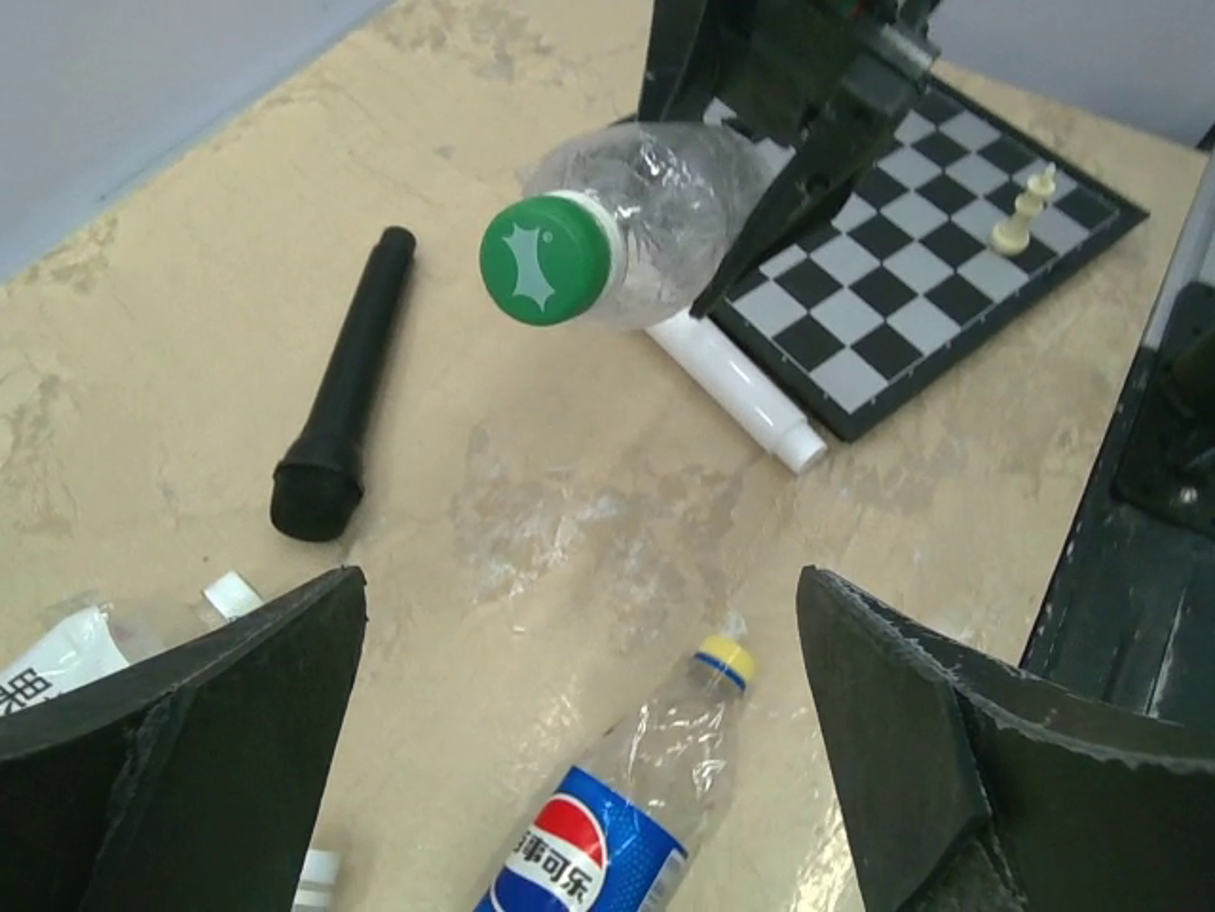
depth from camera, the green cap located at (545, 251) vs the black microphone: closer
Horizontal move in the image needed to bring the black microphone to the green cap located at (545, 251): right.
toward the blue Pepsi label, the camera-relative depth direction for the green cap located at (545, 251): farther
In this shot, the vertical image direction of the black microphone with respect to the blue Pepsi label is up.
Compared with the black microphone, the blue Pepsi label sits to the right in the photo.
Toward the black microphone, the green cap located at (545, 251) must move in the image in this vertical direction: down.
